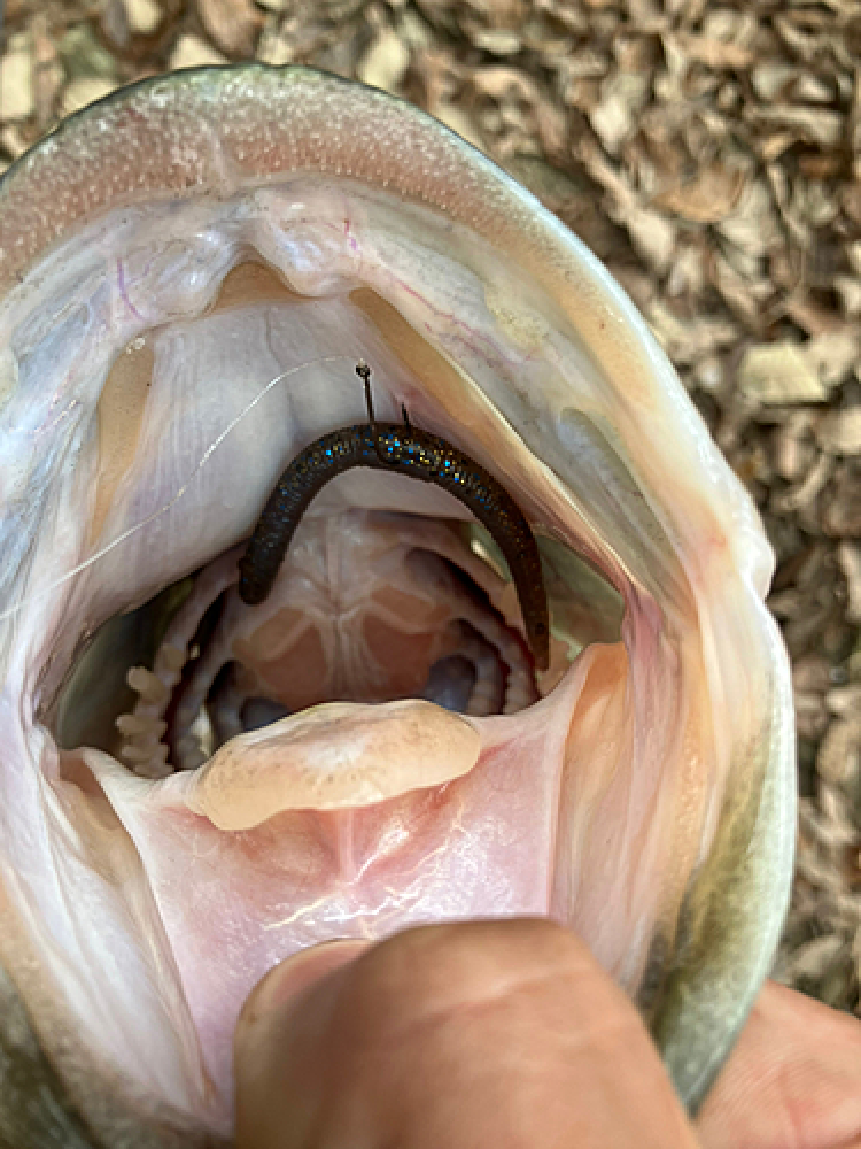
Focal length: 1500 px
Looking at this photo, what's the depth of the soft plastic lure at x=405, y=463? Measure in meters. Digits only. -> 0.317
